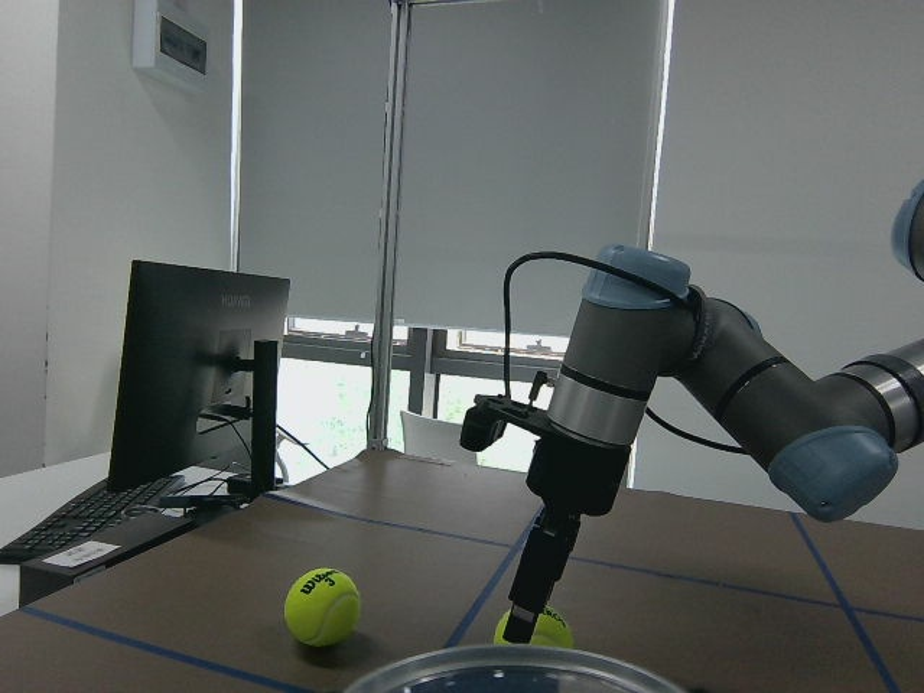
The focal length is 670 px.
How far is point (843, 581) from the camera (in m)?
0.866
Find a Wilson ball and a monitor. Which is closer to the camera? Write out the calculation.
Wilson ball: at (322, 599), depth ≈ 59.4 cm
Monitor: at (197, 321), depth ≈ 102.5 cm
Compare the depths: 59.4 < 102.5
Answer: Wilson ball
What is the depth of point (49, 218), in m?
2.036
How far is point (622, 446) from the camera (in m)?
0.542
